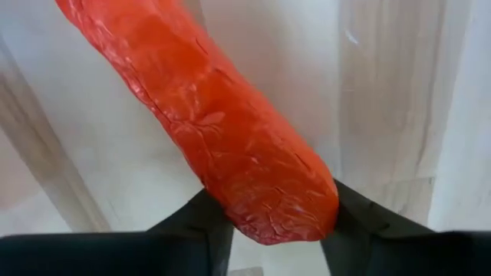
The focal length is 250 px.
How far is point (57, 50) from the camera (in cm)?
7.9
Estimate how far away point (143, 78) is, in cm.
6.6
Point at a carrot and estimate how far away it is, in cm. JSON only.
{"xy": [261, 172], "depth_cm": 7.1}
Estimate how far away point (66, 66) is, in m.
0.081
